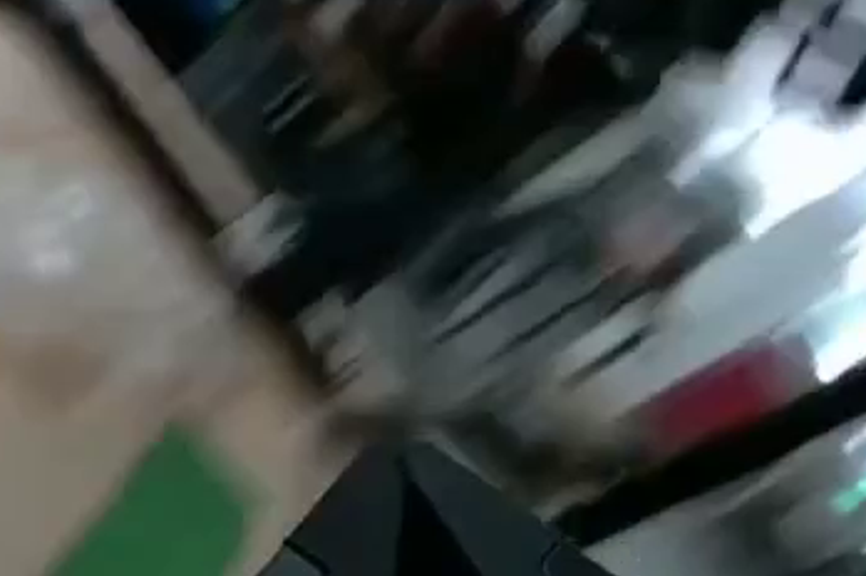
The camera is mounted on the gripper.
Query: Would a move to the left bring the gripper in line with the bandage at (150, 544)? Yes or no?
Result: Yes
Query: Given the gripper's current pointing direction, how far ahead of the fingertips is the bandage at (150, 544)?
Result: I'd say 29.9 centimeters.
